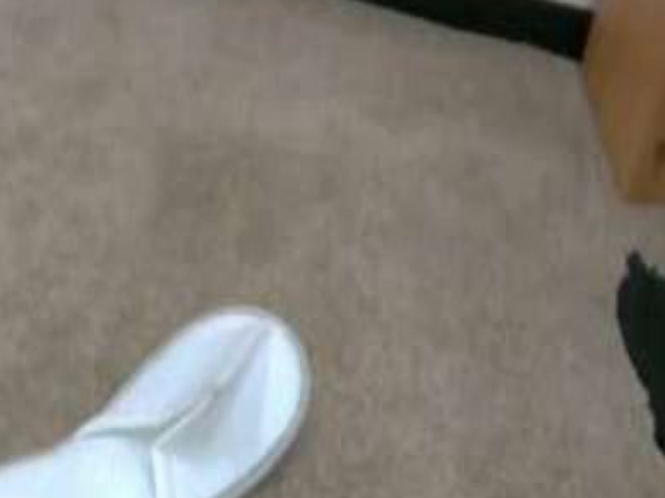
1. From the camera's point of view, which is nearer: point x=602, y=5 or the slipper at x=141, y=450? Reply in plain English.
The slipper at x=141, y=450, I think.
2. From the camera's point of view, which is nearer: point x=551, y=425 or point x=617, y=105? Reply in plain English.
Point x=551, y=425, I think.
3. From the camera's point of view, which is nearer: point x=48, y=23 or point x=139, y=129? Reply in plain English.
Point x=139, y=129, I think.
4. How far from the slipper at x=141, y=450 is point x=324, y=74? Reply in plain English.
I get 57.2 centimeters.
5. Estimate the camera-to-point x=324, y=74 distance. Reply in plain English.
101.1 centimeters or so.
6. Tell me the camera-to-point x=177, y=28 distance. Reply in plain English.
That's 102.6 centimeters.
